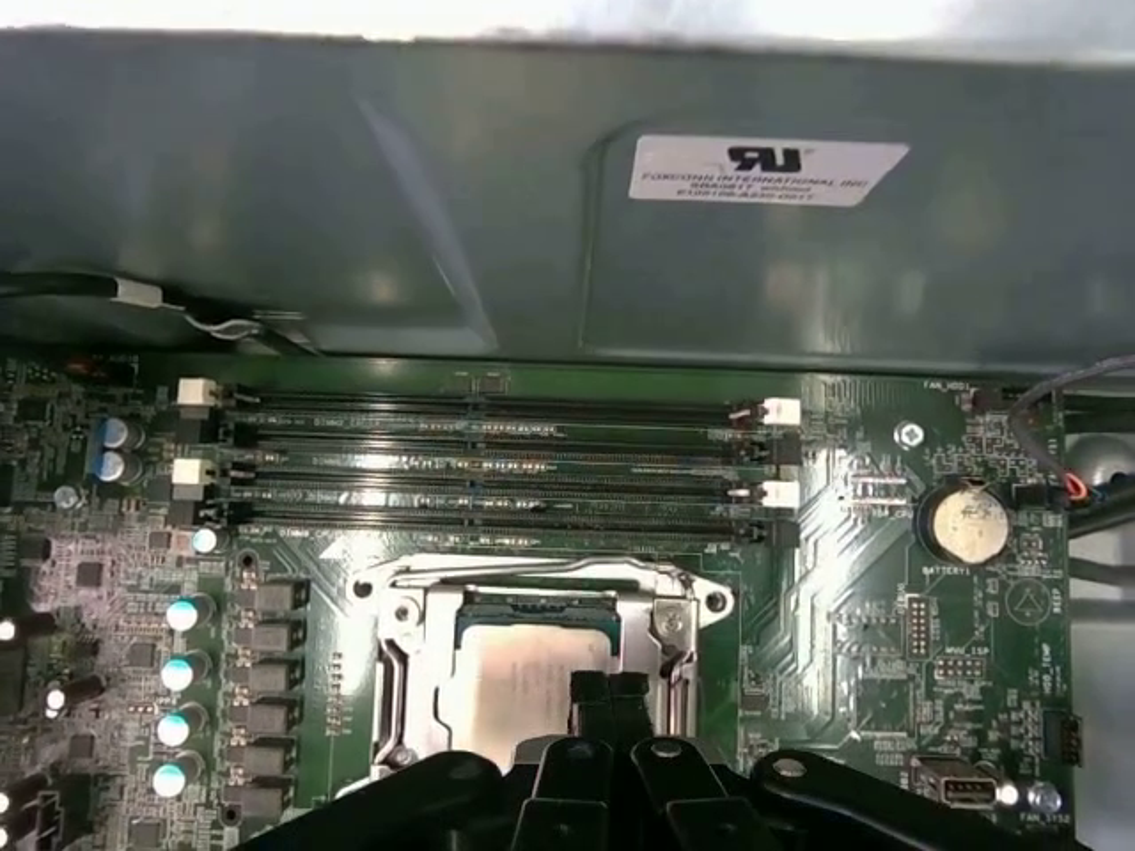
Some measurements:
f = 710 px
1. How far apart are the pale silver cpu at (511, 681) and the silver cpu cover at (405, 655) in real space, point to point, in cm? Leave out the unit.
3
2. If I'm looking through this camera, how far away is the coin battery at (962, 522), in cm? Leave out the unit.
18
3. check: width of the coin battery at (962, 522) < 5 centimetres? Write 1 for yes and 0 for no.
1
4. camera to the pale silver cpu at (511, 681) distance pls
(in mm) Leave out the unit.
178
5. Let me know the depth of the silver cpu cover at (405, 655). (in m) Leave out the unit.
0.18
